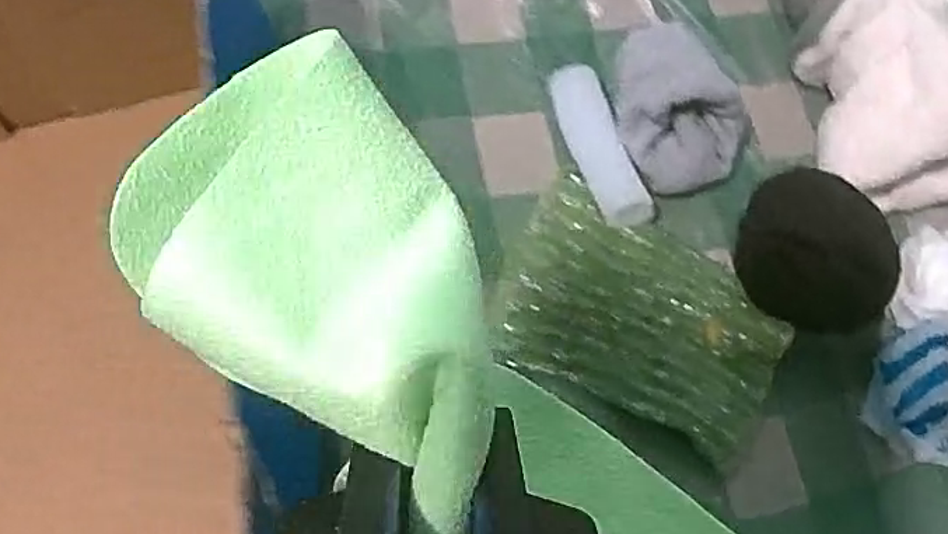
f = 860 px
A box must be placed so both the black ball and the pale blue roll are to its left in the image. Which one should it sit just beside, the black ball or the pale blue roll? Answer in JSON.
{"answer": "the black ball"}
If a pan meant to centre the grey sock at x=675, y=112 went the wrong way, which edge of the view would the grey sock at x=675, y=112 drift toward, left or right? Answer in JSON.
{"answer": "right"}
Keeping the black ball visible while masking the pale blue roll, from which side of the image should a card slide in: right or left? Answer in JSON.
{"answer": "left"}
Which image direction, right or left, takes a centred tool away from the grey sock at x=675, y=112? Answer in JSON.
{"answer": "left"}
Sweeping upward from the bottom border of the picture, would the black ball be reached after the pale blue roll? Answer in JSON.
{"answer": "no"}
